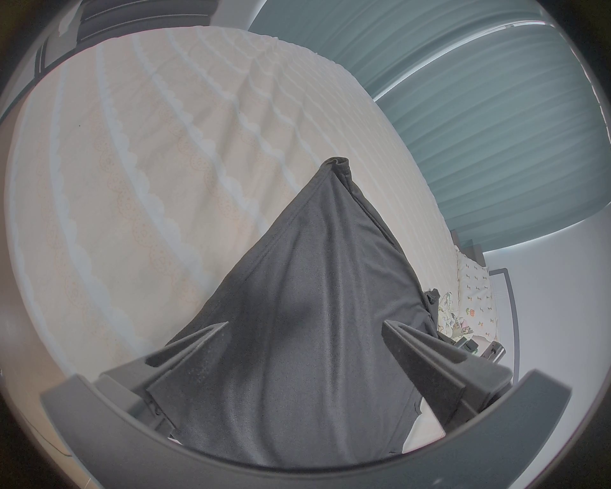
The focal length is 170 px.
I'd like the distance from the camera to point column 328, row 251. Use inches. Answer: Around 8 inches.
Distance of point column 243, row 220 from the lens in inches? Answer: About 6 inches.
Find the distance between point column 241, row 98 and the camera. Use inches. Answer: About 7 inches from the camera.
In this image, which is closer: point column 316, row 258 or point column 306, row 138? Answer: Point column 316, row 258, it seems.
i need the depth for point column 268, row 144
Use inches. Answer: It's roughly 8 inches from the lens.
